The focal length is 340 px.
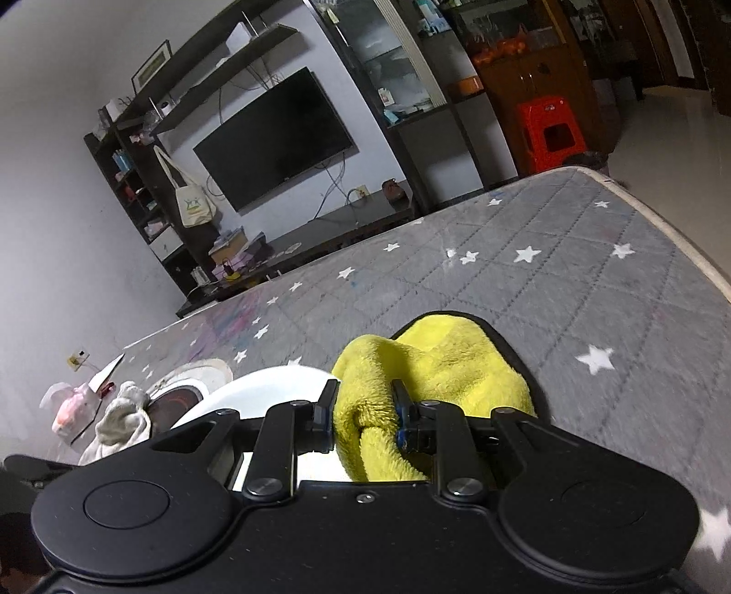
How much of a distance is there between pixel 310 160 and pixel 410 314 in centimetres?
206.8

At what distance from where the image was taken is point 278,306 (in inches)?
17.33

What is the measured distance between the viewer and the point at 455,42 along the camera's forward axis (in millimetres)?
1476

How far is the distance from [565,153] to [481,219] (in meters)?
1.636

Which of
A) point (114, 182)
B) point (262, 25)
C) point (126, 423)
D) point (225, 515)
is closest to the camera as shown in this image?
point (225, 515)

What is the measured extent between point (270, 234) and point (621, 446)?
8.530ft

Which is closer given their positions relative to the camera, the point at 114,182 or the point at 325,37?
the point at 325,37

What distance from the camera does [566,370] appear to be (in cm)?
16.6

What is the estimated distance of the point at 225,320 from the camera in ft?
1.666

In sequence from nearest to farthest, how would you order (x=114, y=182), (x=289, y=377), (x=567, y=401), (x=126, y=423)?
(x=567, y=401), (x=289, y=377), (x=126, y=423), (x=114, y=182)

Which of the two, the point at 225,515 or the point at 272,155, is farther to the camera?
the point at 272,155

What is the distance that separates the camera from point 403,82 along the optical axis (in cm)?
145.4

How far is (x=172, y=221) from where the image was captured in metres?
2.164

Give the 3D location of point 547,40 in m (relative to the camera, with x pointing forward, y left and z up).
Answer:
(1.400, -1.122, 1.610)

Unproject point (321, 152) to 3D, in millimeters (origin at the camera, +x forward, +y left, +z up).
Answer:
(2049, 278, 965)

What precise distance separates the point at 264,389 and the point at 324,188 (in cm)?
215.8

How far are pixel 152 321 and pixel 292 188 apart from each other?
1417mm

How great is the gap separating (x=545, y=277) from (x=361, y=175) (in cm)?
206.0

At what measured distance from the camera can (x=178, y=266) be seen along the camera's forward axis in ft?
8.015

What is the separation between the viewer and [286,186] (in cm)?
224.6

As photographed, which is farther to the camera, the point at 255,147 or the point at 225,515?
the point at 255,147

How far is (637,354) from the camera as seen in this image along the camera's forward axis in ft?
0.471

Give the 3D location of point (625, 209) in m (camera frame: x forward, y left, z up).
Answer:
(0.239, -0.240, 0.085)
